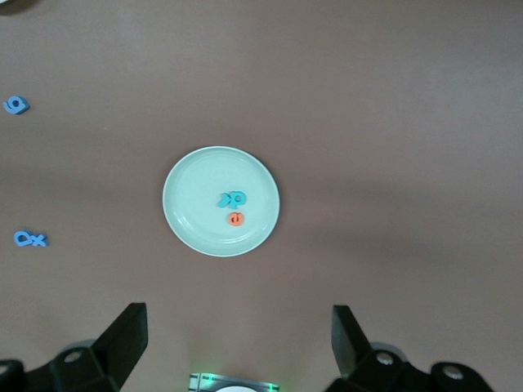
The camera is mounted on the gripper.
From the hand's current position, the green plate seen at (192, 224) is to the left.
Projected onto the approach axis, the distance from the fingertips to the green plate seen at (192, 224) comes to 0.405 metres.
